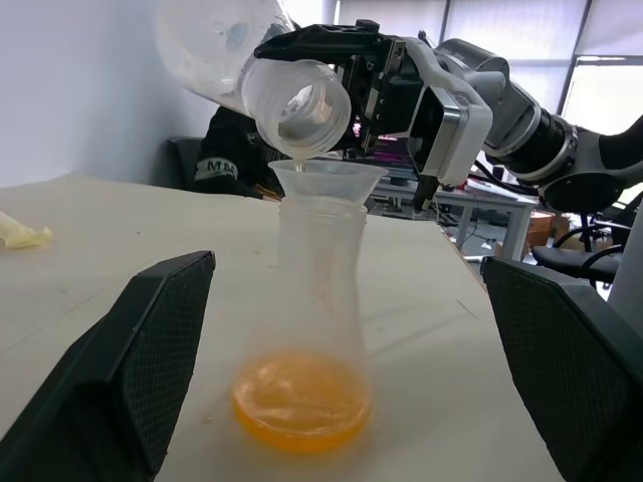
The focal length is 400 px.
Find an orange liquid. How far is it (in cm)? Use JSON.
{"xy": [299, 402], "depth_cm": 23.0}
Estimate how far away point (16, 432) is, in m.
0.05
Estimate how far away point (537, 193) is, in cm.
38.0
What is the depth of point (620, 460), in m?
0.06
